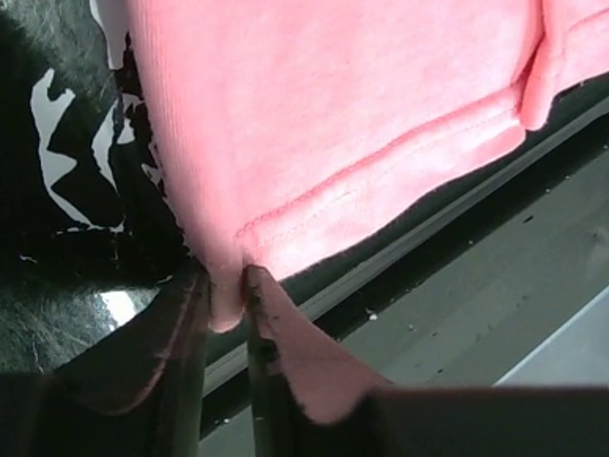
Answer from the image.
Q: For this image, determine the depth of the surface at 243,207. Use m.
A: Looks like 0.134 m.
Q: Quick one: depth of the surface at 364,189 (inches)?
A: Estimated at 6.2 in.
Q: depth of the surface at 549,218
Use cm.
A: The surface at 549,218 sits about 27.1 cm away.
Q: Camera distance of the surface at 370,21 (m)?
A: The camera is 0.134 m from the surface at 370,21.
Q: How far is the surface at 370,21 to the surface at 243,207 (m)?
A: ~0.049 m
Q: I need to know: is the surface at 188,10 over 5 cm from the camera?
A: yes
